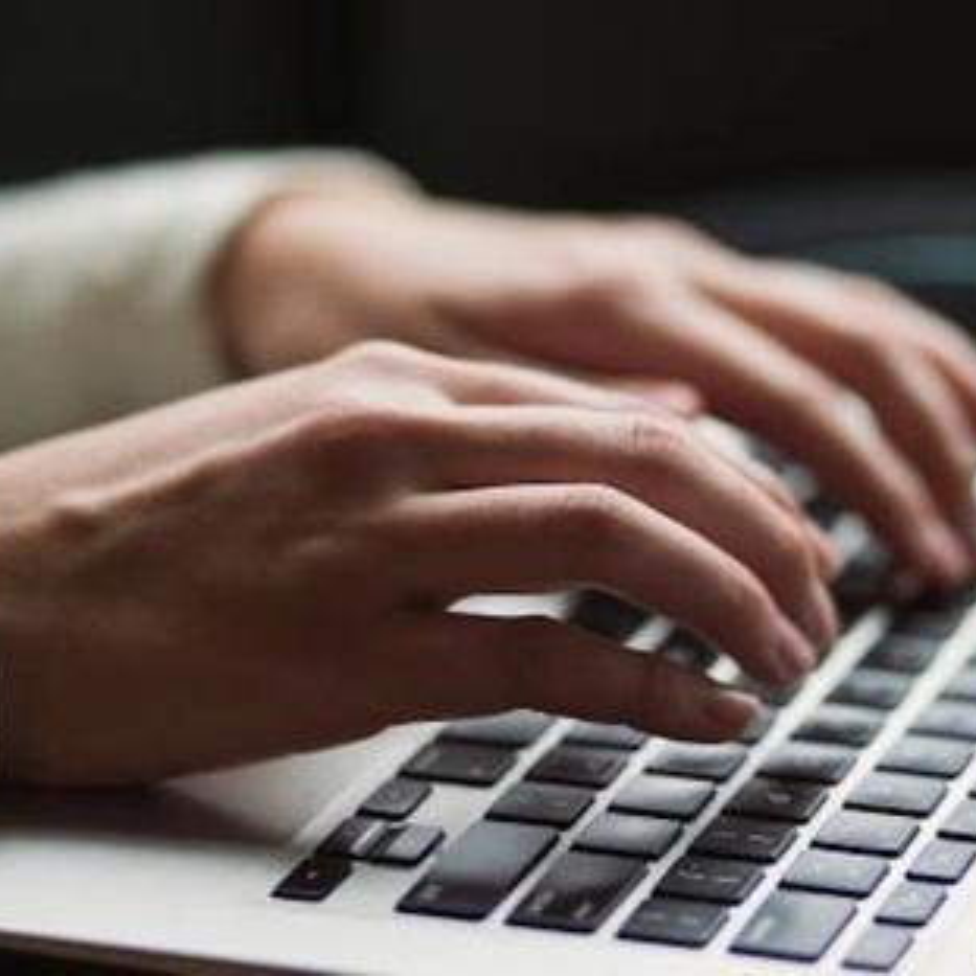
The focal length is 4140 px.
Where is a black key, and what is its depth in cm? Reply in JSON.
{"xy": [478, 870], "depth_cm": 71.1}
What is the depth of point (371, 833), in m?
0.728
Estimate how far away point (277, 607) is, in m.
0.742
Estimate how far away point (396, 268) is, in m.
0.958
